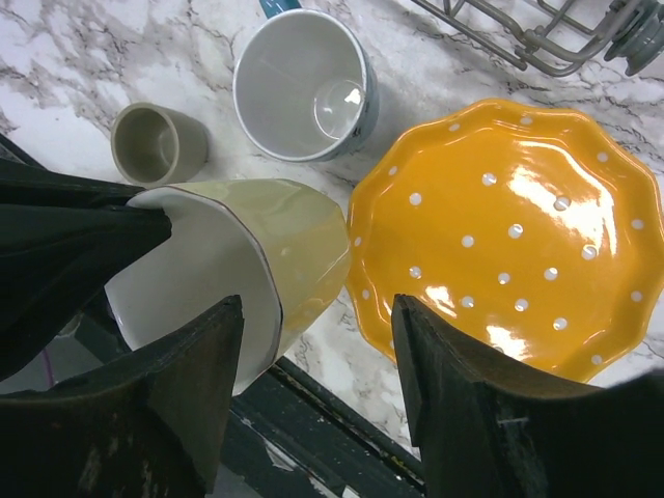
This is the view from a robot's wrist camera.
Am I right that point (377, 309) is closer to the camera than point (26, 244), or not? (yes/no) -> No.
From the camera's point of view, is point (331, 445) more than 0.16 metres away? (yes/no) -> Yes.
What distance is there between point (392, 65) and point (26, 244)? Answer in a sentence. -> The segment joining point (392, 65) and point (26, 244) has a length of 0.274 metres.
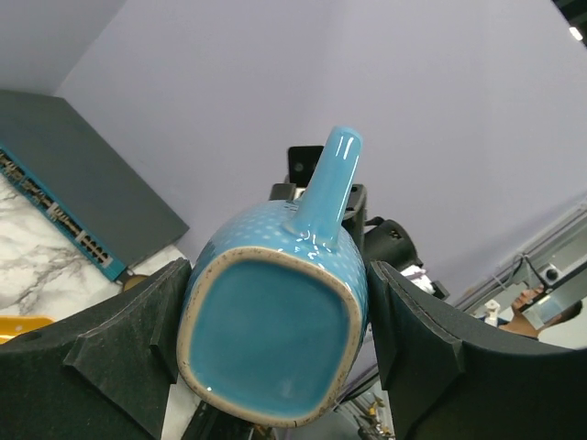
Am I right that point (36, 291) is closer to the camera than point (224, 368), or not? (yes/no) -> No.
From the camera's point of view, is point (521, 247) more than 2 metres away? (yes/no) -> No.
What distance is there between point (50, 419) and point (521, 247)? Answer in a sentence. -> The segment joining point (50, 419) and point (521, 247) has a length of 0.942 metres.
